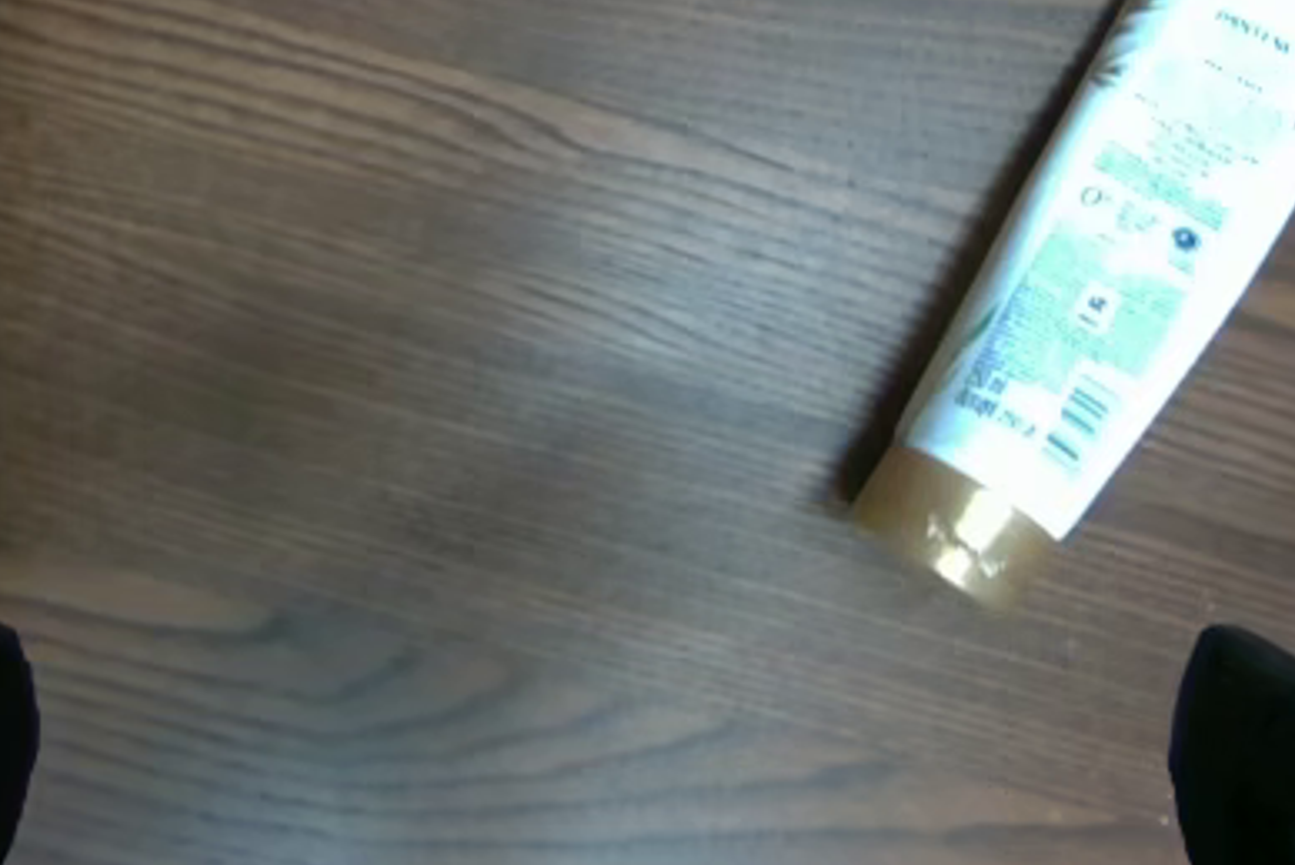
If the length of the gold cap seen at column 949, row 522 is found by multiplying the length of the white tube by some factor, would a factor bigger than 1 be wrong?
=> yes
The arm must reach the gold cap seen at column 949, row 522, starting from the white tube; which direction across the image is that, left or right?
=> left
If a sorter got both items wrong, which would it have put in the 'large' bin: the white tube or the gold cap seen at column 949, row 522?
=> the gold cap
Starting at the gold cap seen at column 949, row 522 and applying the offset to the white tube twice, on which side of the white tube do you land, left or right?
=> right
